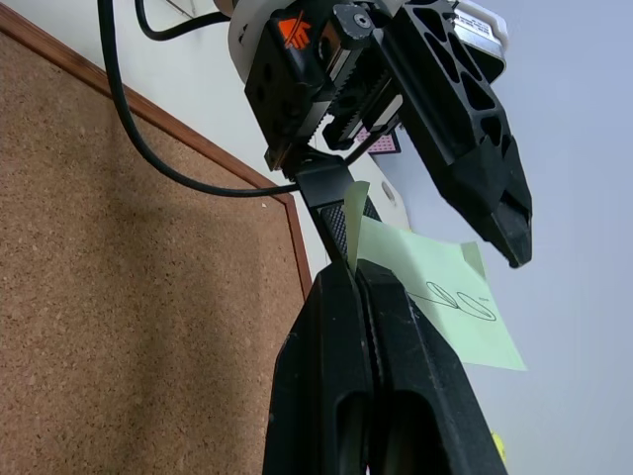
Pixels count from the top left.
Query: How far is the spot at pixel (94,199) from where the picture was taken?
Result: Maybe 19.4cm.
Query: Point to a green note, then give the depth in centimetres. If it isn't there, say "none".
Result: (445,302), 11.1cm
